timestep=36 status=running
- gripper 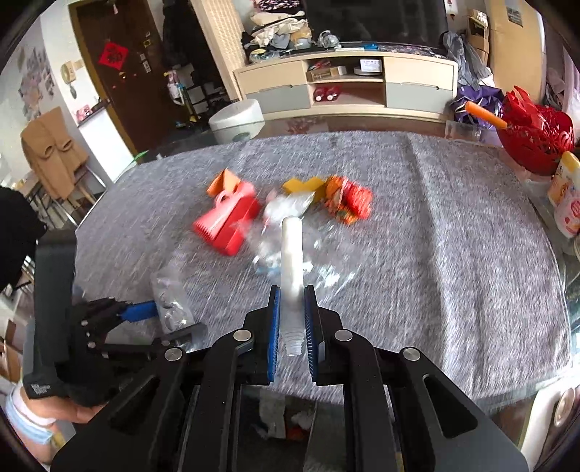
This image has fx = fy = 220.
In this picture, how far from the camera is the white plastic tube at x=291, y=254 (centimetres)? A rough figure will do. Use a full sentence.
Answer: From the lens, the white plastic tube at x=291, y=254 is about 13cm away.
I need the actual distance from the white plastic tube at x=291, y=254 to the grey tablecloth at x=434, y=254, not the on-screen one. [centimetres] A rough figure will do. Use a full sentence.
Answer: distance from the white plastic tube at x=291, y=254 to the grey tablecloth at x=434, y=254 is roughly 15cm
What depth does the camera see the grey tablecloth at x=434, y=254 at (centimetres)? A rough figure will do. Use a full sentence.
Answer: Judging by eye, the grey tablecloth at x=434, y=254 is 19cm from the camera.
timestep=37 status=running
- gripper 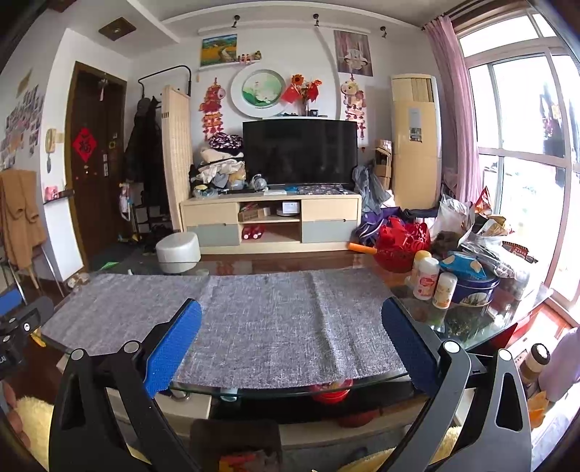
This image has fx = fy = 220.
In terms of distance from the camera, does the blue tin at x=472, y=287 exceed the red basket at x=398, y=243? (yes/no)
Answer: No
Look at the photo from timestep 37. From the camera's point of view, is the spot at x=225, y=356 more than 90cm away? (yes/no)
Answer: No
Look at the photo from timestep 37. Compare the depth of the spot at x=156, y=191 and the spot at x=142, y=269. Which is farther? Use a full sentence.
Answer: Comparing how far the spot at x=156, y=191 and the spot at x=142, y=269 are from the camera, the farther is the spot at x=156, y=191.
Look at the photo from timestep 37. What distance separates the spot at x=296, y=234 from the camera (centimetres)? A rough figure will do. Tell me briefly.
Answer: The spot at x=296, y=234 is at a depth of 193cm.
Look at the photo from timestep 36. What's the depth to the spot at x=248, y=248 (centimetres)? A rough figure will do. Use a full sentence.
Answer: The distance between the camera and the spot at x=248, y=248 comes out to 25cm.
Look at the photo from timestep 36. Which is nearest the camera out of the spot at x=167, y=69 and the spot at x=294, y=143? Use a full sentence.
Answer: Between the spot at x=167, y=69 and the spot at x=294, y=143, the lens is nearest to the spot at x=294, y=143.
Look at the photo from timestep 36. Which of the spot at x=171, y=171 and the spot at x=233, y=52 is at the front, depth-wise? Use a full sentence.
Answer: For the spot at x=171, y=171 versus the spot at x=233, y=52, closer to the camera is the spot at x=171, y=171.
